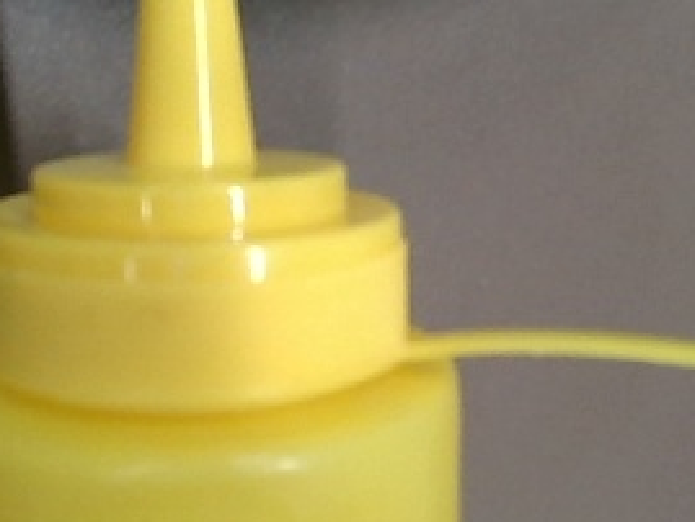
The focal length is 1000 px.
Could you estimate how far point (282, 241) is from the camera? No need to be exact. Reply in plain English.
Looks like 8 cm.
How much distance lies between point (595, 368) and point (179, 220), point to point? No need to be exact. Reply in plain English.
Close to 14 cm.
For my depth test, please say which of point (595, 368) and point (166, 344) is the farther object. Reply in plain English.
Point (595, 368) is further.
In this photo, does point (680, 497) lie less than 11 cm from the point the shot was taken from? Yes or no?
No
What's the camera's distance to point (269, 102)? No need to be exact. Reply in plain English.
Estimated at 15 cm.
